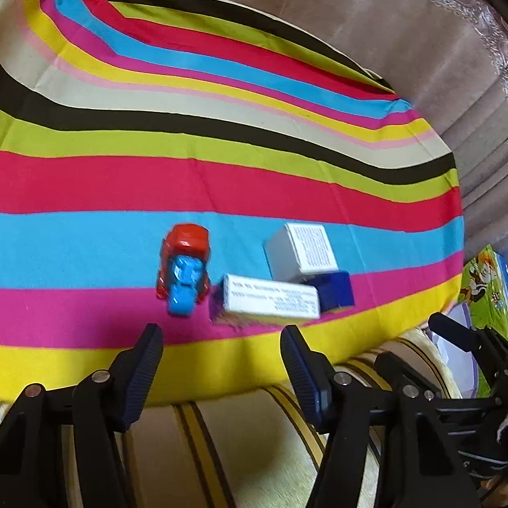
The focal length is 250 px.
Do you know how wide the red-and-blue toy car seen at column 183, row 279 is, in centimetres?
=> 3
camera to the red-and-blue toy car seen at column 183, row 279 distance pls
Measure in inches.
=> 6
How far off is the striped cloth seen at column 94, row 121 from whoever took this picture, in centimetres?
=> 21
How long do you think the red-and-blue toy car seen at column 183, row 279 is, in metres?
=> 0.06
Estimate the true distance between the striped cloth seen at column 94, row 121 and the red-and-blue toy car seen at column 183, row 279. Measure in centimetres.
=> 21
